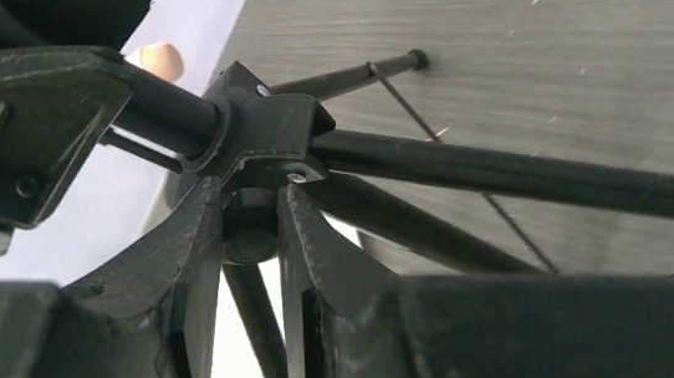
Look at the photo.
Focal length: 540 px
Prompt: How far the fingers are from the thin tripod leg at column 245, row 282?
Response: roughly 0.047 metres

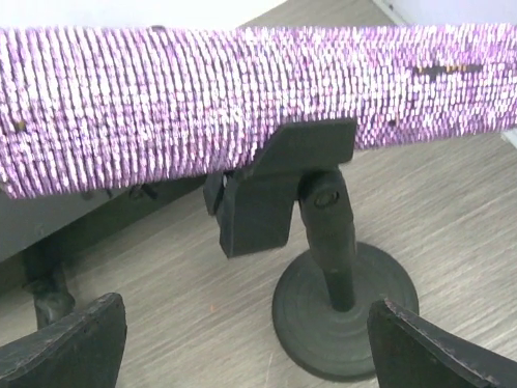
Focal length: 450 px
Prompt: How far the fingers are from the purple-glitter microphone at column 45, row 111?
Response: roughly 0.083 metres

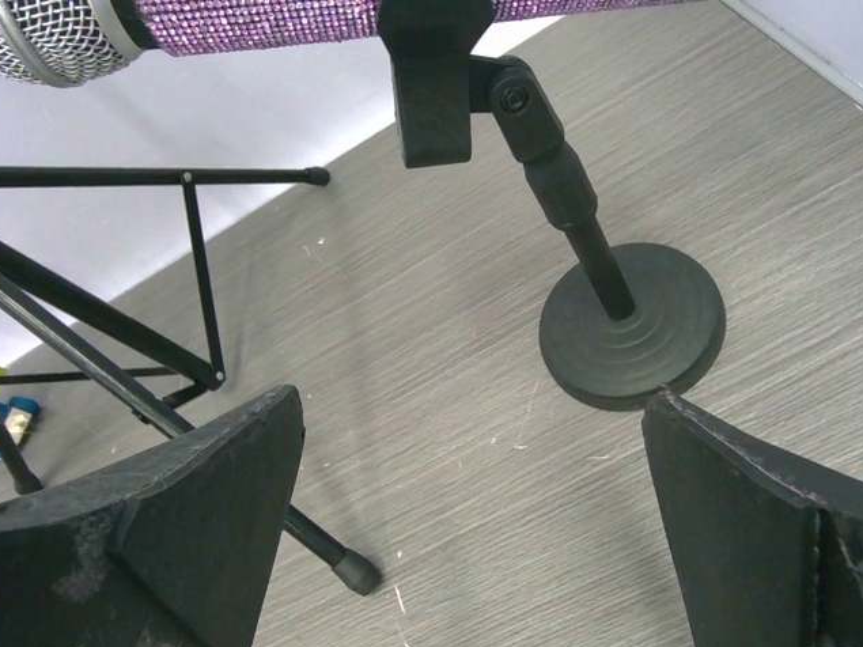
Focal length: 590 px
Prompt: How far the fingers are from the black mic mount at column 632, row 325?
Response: roughly 0.203 metres

